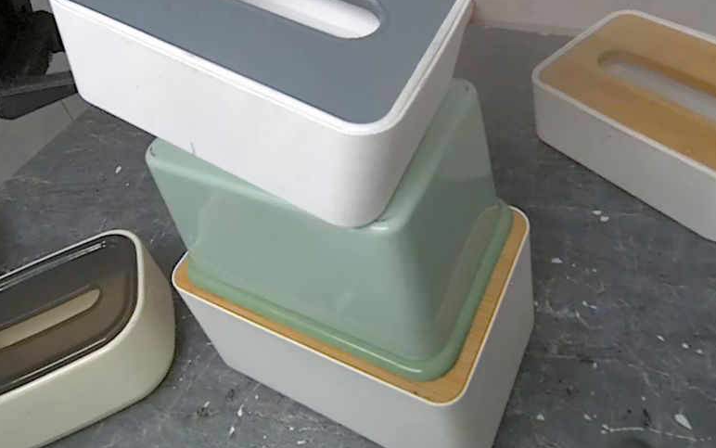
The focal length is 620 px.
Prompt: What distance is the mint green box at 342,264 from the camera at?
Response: approx. 31.2 cm

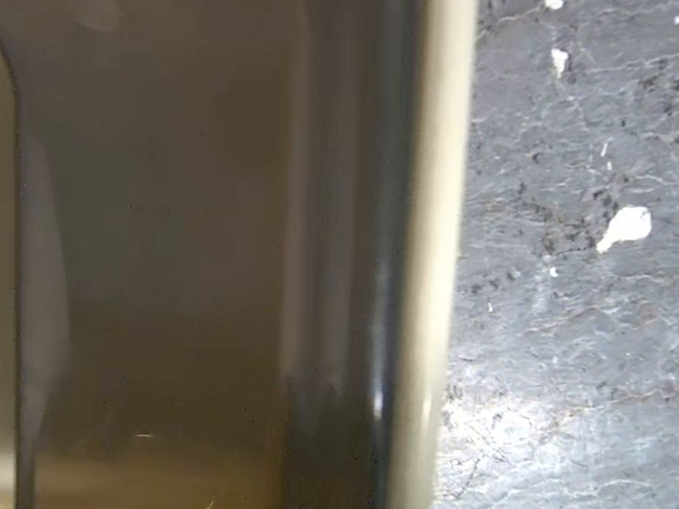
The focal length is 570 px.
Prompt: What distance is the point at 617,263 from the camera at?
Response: approx. 14.9 cm

